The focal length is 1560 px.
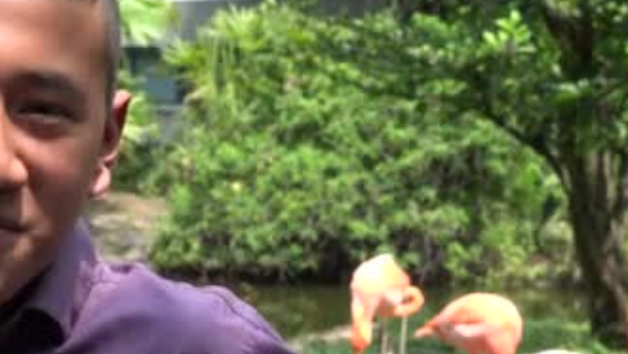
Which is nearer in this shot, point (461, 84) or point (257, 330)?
point (257, 330)

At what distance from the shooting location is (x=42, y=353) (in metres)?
1.18

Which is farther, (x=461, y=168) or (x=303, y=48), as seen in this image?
(x=461, y=168)

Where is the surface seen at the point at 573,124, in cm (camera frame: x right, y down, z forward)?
(132, -26, 801)

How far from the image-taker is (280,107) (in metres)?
15.2

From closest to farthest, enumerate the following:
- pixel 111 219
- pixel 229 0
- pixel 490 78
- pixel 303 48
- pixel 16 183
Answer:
pixel 16 183, pixel 490 78, pixel 303 48, pixel 111 219, pixel 229 0

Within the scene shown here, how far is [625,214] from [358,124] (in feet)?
20.2

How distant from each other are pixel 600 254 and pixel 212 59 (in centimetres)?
813

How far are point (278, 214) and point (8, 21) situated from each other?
13.3m

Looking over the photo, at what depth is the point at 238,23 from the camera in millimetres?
16727

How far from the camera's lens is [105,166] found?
4.22 ft

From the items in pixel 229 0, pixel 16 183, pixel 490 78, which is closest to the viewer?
pixel 16 183

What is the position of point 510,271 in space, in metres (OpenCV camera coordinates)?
(1.84, 0.89, 14.69)

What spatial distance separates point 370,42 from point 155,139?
8.76 meters

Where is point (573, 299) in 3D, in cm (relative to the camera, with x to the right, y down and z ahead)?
(229, 108, 1382)

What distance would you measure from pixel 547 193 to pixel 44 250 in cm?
1332

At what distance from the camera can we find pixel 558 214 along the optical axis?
1487 centimetres

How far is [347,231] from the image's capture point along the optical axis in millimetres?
14500

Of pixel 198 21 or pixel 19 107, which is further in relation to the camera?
pixel 198 21

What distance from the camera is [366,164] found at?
48.8 ft

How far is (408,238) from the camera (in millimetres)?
14804

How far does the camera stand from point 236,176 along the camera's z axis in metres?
14.9

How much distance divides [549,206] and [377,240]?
3.68 metres
